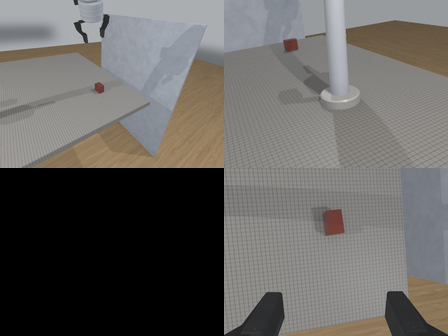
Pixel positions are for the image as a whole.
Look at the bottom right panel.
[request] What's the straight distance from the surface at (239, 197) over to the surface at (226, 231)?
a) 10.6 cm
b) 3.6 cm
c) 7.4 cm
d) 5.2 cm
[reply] c
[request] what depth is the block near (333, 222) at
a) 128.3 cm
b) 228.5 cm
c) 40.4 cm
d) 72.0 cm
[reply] c
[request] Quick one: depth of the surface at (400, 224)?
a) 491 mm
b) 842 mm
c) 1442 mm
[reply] a
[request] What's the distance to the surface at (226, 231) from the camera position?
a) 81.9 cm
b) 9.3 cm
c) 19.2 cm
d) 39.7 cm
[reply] d
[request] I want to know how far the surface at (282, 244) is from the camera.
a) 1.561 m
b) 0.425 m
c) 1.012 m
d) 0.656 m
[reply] b
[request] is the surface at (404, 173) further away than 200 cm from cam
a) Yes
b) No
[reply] b
